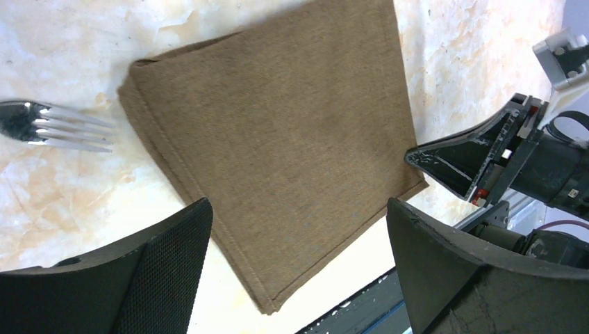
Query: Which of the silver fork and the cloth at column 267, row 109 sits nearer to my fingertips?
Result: The cloth
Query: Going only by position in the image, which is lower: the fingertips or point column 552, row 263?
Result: Point column 552, row 263
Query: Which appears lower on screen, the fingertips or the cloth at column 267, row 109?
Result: The fingertips
